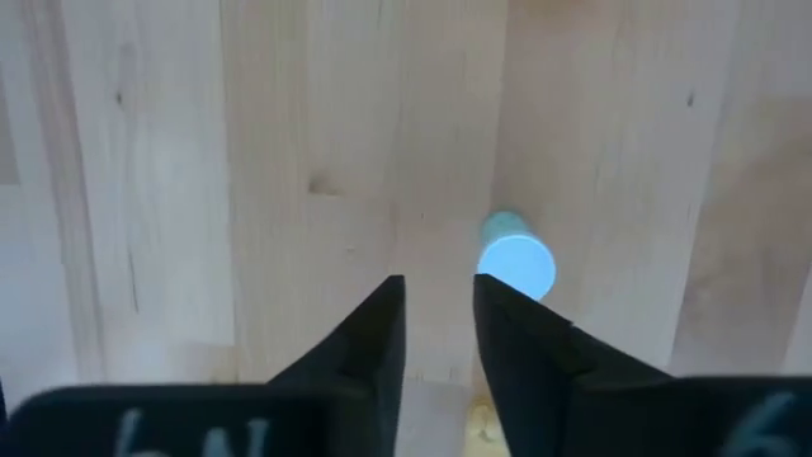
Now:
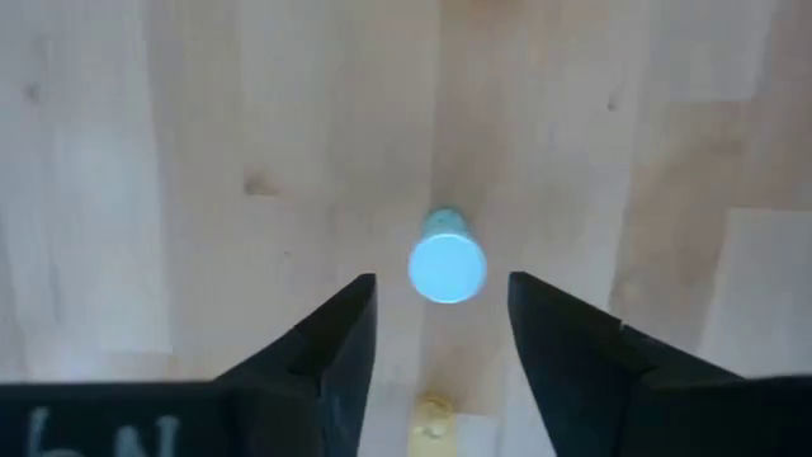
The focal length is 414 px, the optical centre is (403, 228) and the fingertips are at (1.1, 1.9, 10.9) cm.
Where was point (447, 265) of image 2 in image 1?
[520, 265]
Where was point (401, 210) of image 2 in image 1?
[462, 210]
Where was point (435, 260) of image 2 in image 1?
[507, 261]
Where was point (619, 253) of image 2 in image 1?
[692, 258]
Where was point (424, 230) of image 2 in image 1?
[484, 231]
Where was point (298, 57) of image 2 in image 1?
[365, 58]
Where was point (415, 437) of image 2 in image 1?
[471, 440]
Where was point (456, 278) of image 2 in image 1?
[528, 279]
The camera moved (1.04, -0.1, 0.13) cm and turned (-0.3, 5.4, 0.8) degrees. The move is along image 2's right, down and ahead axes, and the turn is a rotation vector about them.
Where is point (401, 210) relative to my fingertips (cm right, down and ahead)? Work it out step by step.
Match in image 1: (462, 210)
Lens distortion: small
With the camera's turn undone = (462, 210) rotated by (0.3, -5.4, -0.8) degrees = (422, 207)
Shift in x = 422 - 401 = 21 px
Pixels from centre = 422 - 403 = 19 px
Depth = (focal length * move right - pixels from centre * move ahead) / shift = (414 * 1.04 - 19 * 0.13) / 21 = (430.56 - 2.47) / 21 = 428.09 / 21 = 20.4 cm
Right of the camera = (x - centre x) * depth / focal length = (401 - 403) * 20.4 / 414 = -0.1 cm
Down from the camera = (y - centre y) * depth / focal length = (210 - 228) * 20.4 / 414 = -0.9 cm
From the fingertips = (right, down, depth) - fingertips = (-0.1, -0.9, 20.4) - (1.1, 1.9, 10.9) = (-1.2, -2.8, 9.5) cm
Between the fingers? no
